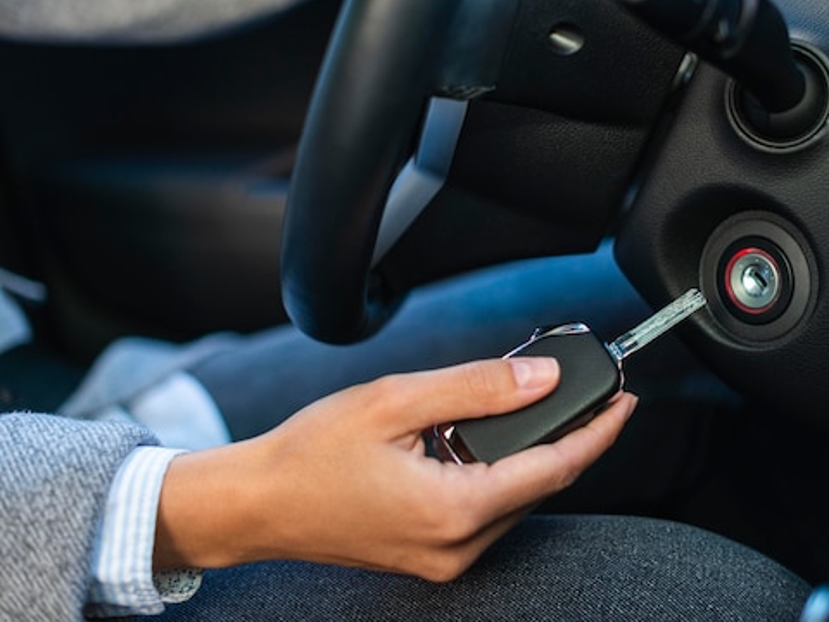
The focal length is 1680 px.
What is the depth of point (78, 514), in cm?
63.4
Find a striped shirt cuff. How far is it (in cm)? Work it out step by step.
Location: (130, 539)
Opposite edges: (118, 615), (145, 446)
Span in the image = √((145 - 118)² + (615 - 446)²) = 171 px
True span ≈ 6.6 cm
Distance = focal length · true span / span in the image = 1680 · 6.6 / 171 = 64.8 cm
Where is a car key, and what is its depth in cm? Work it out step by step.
Location: (572, 389)
Opposite edges: (444, 458), (700, 292)
Span in the image = √((700 - 444)² + (458 - 292)²) = 305 px
True span ≈ 11.8 cm
Distance = focal length · true span / span in the image = 1680 · 11.8 / 305 = 65.0 cm
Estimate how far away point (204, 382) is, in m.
0.871
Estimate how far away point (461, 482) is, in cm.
62.5
